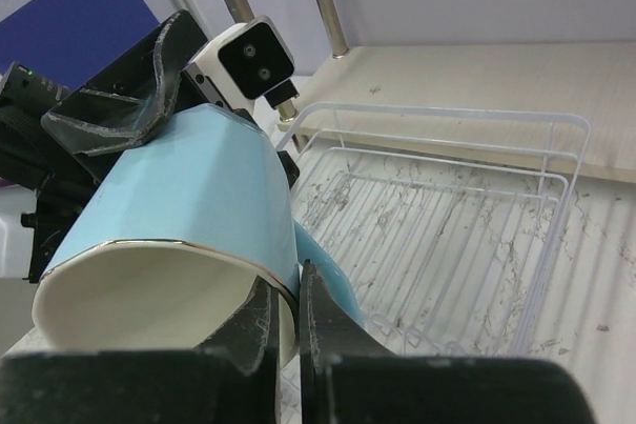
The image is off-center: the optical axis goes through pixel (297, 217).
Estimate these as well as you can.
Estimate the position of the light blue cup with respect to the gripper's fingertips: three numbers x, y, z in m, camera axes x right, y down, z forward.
(-0.021, -0.026, -0.017)
